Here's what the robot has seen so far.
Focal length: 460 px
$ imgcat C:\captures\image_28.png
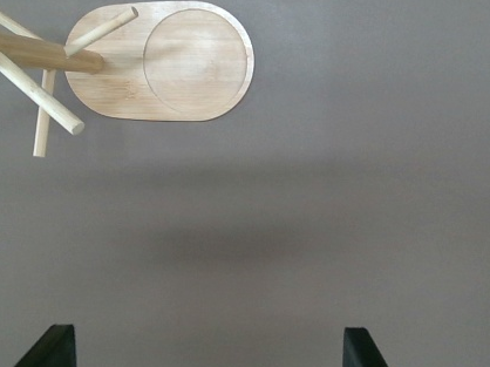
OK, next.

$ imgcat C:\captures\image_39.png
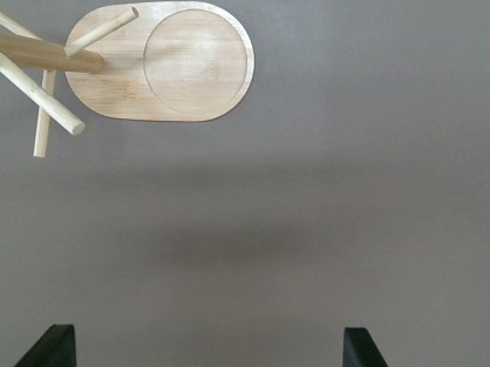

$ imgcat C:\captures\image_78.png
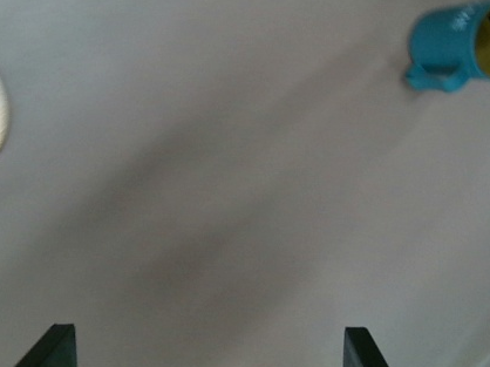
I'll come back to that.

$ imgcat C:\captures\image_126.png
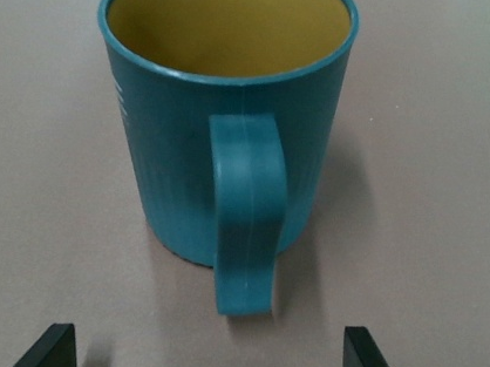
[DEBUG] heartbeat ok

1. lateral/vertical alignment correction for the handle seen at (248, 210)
To face the handle seen at (248, 210) head-on, the hand should translate 1.3 cm to the right and 5.4 cm up.
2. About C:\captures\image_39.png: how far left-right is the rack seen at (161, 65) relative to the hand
To be in line with the rack seen at (161, 65), the fingertips should slide 8.3 cm to the left.
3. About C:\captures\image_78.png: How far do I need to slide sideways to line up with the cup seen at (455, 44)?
Lining my fingers up with the cup seen at (455, 44) takes a sideways move of 22.5 cm to the right.
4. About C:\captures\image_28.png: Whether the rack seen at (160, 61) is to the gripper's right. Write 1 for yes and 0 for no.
0
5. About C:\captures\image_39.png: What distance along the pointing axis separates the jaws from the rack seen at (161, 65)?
The forward distance from the fingertips along the tool axis to the rack seen at (161, 65) is 37.7 cm.
